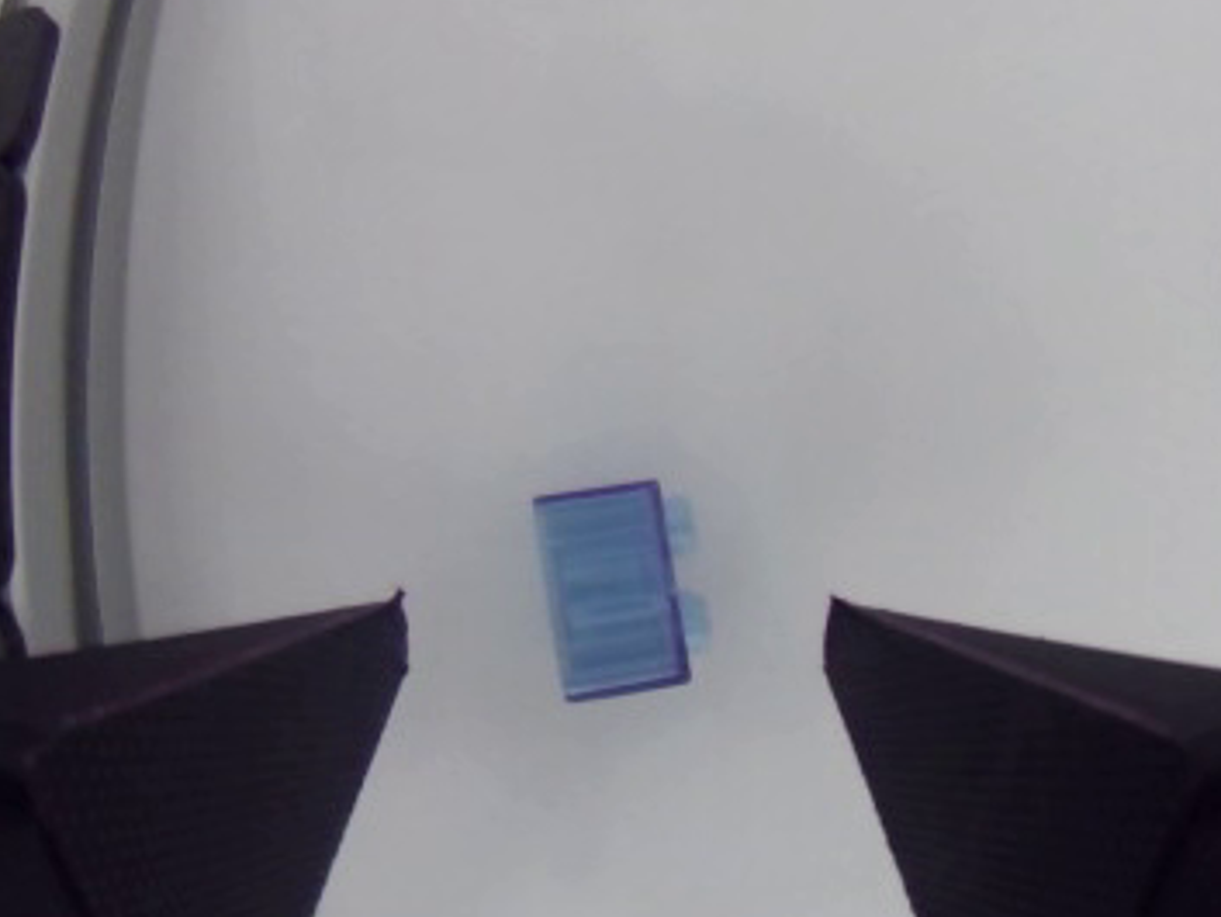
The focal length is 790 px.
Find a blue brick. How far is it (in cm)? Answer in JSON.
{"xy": [613, 586], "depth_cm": 11.5}
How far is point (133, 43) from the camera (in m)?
0.151
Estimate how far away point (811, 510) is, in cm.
14.8
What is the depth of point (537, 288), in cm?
15.3
